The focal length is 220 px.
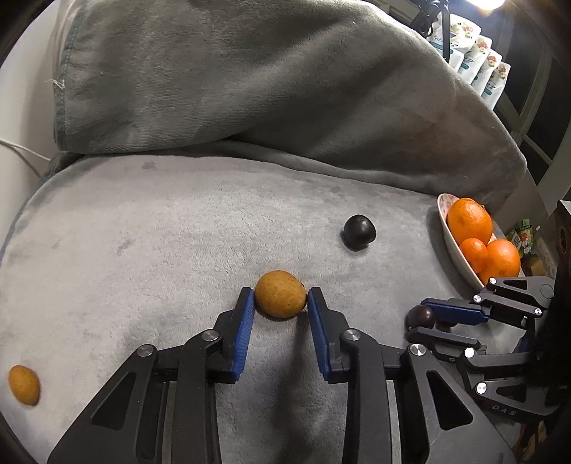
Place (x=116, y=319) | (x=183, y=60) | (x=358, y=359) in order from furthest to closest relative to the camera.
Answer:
(x=183, y=60)
(x=116, y=319)
(x=358, y=359)

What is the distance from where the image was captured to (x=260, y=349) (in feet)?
0.35

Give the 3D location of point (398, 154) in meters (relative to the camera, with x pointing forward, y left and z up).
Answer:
(0.237, -0.149, 0.105)

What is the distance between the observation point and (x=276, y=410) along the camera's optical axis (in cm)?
8.7

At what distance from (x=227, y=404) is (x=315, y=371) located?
5.2 cm

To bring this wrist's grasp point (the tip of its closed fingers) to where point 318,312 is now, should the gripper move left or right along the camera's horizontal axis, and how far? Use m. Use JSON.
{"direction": "right", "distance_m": 0.018}

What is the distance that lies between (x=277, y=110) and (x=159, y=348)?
207 mm

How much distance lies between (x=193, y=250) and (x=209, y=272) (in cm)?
2.0

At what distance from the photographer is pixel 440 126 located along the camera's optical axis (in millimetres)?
196

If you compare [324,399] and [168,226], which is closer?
[324,399]

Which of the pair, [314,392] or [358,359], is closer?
[358,359]

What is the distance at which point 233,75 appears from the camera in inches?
5.69

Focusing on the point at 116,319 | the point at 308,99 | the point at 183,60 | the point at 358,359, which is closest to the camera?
the point at 358,359

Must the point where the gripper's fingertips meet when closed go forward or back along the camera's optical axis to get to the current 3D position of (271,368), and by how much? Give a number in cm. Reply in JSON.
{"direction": "back", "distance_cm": 2.8}

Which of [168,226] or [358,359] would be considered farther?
[168,226]

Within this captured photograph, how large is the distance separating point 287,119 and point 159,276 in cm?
18.0

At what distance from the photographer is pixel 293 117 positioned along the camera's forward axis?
194 millimetres

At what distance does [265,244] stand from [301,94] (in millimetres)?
136

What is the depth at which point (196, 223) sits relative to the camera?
0.488 feet

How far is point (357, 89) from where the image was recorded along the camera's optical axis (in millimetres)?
173

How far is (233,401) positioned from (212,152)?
211 millimetres

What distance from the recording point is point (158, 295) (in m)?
0.11

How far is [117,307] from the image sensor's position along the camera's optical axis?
0.316 feet

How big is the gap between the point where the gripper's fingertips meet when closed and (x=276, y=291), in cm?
1.8

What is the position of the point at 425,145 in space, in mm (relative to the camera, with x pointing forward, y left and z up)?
(223, -189, 119)

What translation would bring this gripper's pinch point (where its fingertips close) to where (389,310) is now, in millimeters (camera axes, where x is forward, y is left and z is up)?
(11, -80, -19)

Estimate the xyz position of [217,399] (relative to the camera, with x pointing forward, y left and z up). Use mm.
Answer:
(84, 32, -82)
